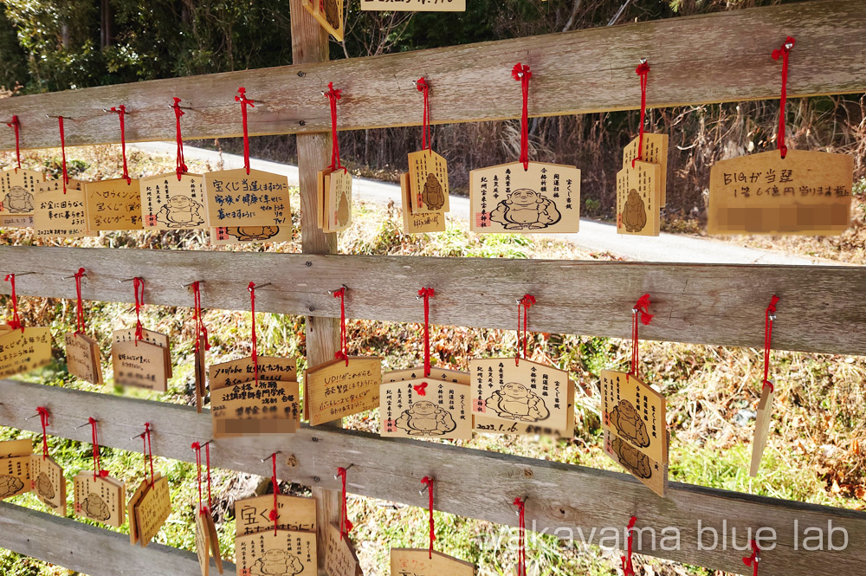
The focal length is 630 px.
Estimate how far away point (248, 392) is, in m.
0.881
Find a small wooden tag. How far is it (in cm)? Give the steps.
Location: (781, 193)
Endpoints: (710, 198), (850, 190)
Span in the image = √((850 - 710)² + (198 - 190)²) = 140 px
Real span ≈ 13.2 cm
Depth = focal length · real span / span in the image = 630 · 13.2 / 140 = 59.4 cm
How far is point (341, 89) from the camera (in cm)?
81.7
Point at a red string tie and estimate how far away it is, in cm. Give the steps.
Location: (785, 91)
Endpoints: (782, 158), (785, 38)
Span in the image = √((785 - 782)² + (158 - 38)²) = 120 px
Real span ≈ 12.0 cm
Depth = focal length · real span / span in the image = 630 · 12.0 / 120 = 63.0 cm
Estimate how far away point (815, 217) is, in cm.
58.8
